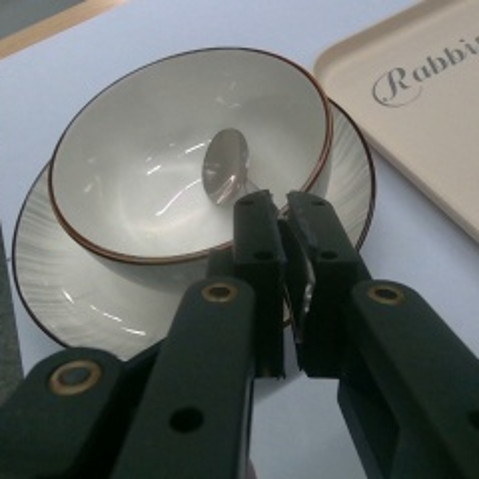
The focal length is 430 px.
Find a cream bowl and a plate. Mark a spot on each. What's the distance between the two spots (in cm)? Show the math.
Cream bowl: pixel (132, 206), depth ≈ 21.1 cm
Plate: pixel (104, 310), depth ≈ 20.2 cm
Offset in the image plane ≈ 5.0 cm
Depth offset = 21.1 - 20.2 = 0.9 cm
Total distance = √(offset in the image plane² + depth offset²) = √(5.0² + 0.9²) = 5.1 cm
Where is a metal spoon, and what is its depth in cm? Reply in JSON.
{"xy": [226, 184], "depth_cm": 20.7}
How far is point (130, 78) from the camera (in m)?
0.201
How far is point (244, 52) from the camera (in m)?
0.194
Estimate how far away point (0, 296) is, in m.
1.113
